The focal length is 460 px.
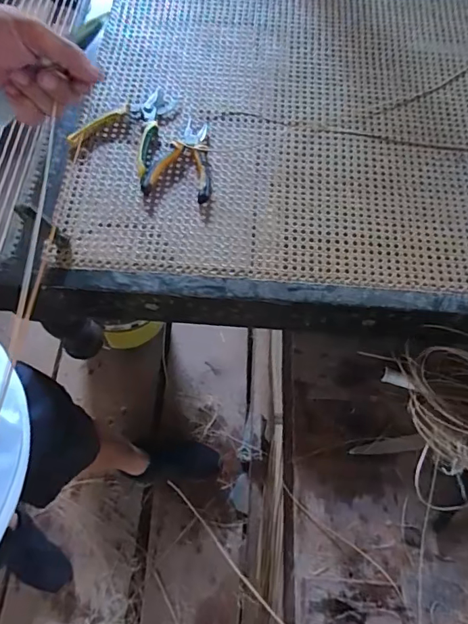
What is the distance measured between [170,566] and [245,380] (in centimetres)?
50.8

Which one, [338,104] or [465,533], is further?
[338,104]

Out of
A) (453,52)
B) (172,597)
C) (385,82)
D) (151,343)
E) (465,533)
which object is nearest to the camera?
(465,533)

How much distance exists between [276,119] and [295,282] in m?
0.31

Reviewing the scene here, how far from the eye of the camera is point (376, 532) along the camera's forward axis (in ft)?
2.04

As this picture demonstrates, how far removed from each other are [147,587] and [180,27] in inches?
48.89

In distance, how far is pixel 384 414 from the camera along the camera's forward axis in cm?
68.6

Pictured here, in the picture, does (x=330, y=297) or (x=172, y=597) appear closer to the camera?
(x=330, y=297)

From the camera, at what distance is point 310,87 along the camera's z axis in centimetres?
80.8

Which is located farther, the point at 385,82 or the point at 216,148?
the point at 385,82

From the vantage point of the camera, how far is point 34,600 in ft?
3.52

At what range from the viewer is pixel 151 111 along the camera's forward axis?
75.6cm

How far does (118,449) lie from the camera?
1059 mm

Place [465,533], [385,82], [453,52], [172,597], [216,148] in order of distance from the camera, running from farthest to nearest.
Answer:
[172,597] → [453,52] → [385,82] → [216,148] → [465,533]

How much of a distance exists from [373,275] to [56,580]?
40.48 inches

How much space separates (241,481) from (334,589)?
69.7cm

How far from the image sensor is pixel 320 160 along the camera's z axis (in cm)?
74.3

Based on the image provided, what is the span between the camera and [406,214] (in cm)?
70.5

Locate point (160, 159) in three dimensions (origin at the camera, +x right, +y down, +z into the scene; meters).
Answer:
(-0.115, -0.238, 0.723)

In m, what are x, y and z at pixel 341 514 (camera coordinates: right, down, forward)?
(0.145, 0.271, 0.617)

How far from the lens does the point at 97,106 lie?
0.78 m

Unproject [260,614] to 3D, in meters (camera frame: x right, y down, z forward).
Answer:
(0.062, 0.721, 1.098)

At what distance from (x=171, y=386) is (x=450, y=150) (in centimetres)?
91.5
